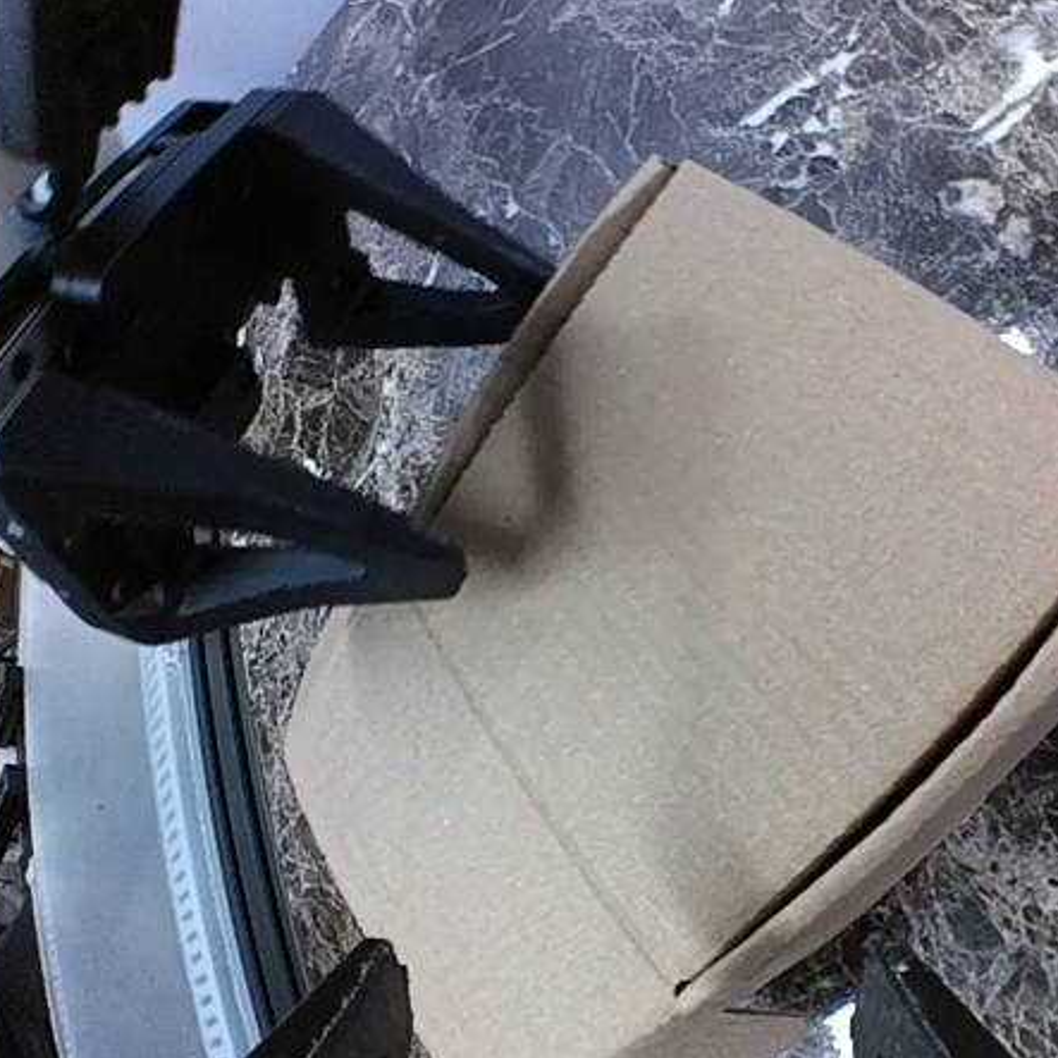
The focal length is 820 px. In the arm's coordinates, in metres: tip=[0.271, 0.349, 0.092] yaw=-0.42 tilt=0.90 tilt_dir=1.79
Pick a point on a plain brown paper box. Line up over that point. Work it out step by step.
Plain brown paper box: at (810, 550)
Spot straight below the gripper: (720, 954)
Error right in the image ≈ 0.016 m
Error up in the image ≈ 0.057 m
Image right, in the arm's axes = (cos(yaw), sin(yaw)) = (cos(-0.42), sin(-0.42)) = (0.913, -0.408)
Image up, in the arm's axes = (-sin(yaw), cos(yaw)) = (0.408, 0.913)
Move = error right × image right + error up × image up = 0.016 × (0.913, -0.408) + 0.057 × (0.408, 0.913) = (0.038, 0.046) m
Goal = tip + move = (0.271, 0.349) + (0.038, 0.046) = (0.309, 0.395) m
Distance to move = √(0.038² + 0.046²) = 0.060 m
Lined up already (within 0.02 m)? 0.060 ≥ 0.02, so no
